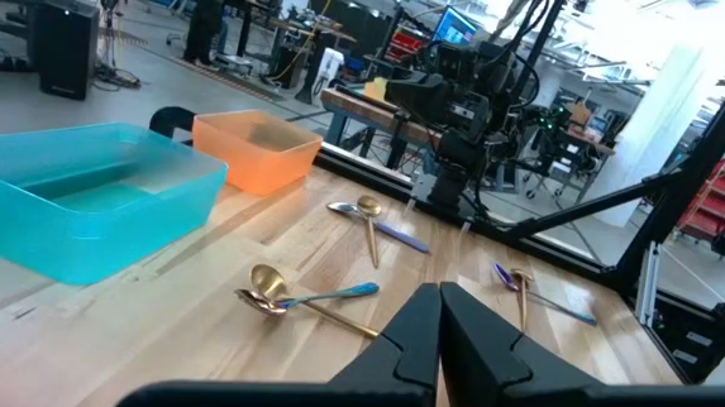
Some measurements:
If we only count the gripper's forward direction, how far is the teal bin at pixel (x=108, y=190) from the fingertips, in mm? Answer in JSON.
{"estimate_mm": 313}
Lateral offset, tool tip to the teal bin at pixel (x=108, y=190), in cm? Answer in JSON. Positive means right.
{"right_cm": -31.9}
